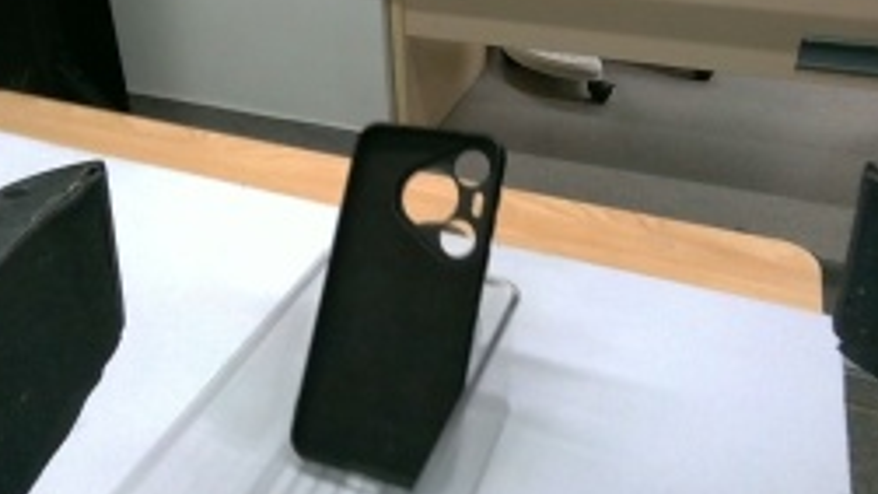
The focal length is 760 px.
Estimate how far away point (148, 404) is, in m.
0.389
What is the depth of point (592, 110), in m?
2.030
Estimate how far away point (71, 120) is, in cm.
73.3
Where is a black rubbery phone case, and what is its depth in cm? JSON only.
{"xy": [400, 289], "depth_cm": 36.2}
